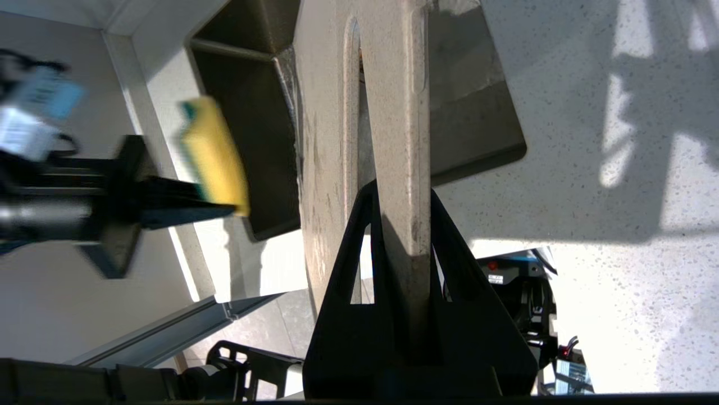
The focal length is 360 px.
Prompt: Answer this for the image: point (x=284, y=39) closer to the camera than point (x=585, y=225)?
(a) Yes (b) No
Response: (b)

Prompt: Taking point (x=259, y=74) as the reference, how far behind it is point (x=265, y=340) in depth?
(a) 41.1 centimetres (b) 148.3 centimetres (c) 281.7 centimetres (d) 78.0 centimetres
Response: (b)

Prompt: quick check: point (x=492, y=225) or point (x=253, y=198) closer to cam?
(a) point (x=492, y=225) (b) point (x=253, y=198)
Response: (a)

